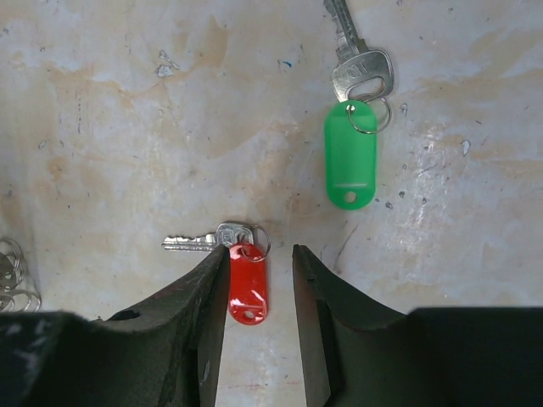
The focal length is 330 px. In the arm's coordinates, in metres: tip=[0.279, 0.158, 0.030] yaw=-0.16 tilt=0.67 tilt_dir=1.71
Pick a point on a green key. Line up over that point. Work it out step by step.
Green key: at (349, 148)
Where the gripper would land: (272, 237)
Offset right in the image: about 0.035 m
Offset up in the image: about 0.046 m
Image right, in the arm's axes = (cos(yaw), sin(yaw)) = (cos(-0.16), sin(-0.16)) = (0.987, -0.159)
Image up, in the arm's axes = (-sin(yaw), cos(yaw)) = (0.159, 0.987)
Move = offset right * image right + offset up * image up = 0.035 * (0.987, -0.159) + 0.046 * (0.159, 0.987) = (0.042, 0.040) m
Goal = tip + move = (0.279, 0.158) + (0.042, 0.040) = (0.321, 0.198) m
Length of the move = sqrt(0.042^2 + 0.040^2) = 0.058 m
Lined up before the move (within 0.02 m)? 0.058 >= 0.02, so no
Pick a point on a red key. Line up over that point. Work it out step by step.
Red key: at (248, 300)
Where the gripper would land: (272, 237)
Offset right in the image: about -0.013 m
Offset up in the image: about -0.035 m
Image right, in the arm's axes = (cos(yaw), sin(yaw)) = (cos(-0.16), sin(-0.16)) = (0.987, -0.159)
Image up, in the arm's axes = (-sin(yaw), cos(yaw)) = (0.159, 0.987)
Move = offset right * image right + offset up * image up = -0.013 * (0.987, -0.159) + (-0.035) * (0.159, 0.987) = (-0.018, -0.032) m
Goal = tip + move = (0.279, 0.158) + (-0.018, -0.032) = (0.261, 0.126) m
Length of the move = sqrt((-0.018)^2 + (-0.032)^2) = 0.037 m
Lined up before the move (within 0.02 m)? 0.037 >= 0.02, so no
